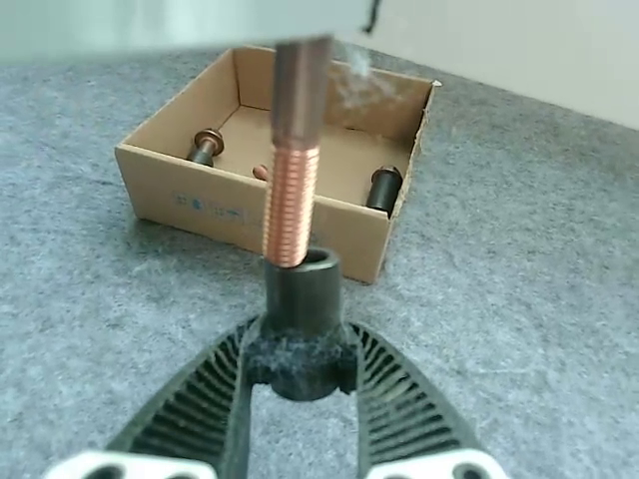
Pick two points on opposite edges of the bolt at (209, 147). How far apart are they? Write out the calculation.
True span ≈ 1.9 cm
Edge pixels: (194, 142), (221, 151)
Apparent span = √((221 − 194)² + (151 − 142)²) = 28 px
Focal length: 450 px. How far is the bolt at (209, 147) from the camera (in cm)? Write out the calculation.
Depth = focal length × true span / apparent span = 450 × 1.9 / 28 = 30.5 cm
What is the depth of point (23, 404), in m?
0.196
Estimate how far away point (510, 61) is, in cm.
41.5
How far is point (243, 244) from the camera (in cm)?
26.4
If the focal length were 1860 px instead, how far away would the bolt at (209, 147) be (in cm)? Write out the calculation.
Depth = focal length × true span / apparent span = 1860 × 1.9 / 28 = 126.2 cm
